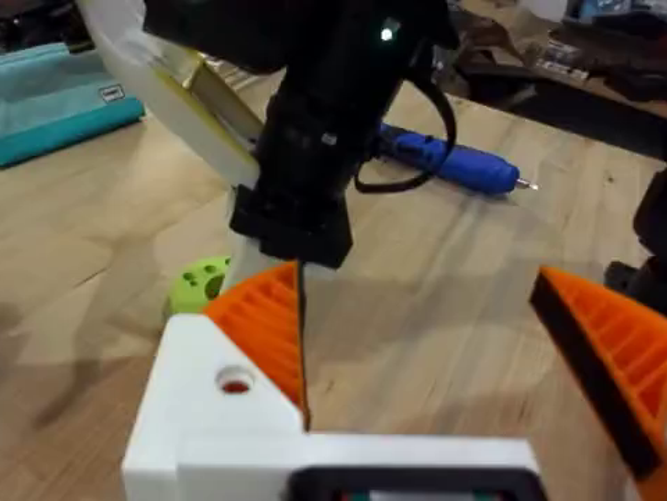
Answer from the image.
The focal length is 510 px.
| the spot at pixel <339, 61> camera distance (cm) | 22.9 |
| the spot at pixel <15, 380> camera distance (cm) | 31.3 |
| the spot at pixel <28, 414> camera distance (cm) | 29.7 |
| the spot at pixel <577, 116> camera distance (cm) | 141.5 |
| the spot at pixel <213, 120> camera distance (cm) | 24.7 |
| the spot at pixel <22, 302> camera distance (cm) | 36.4 |
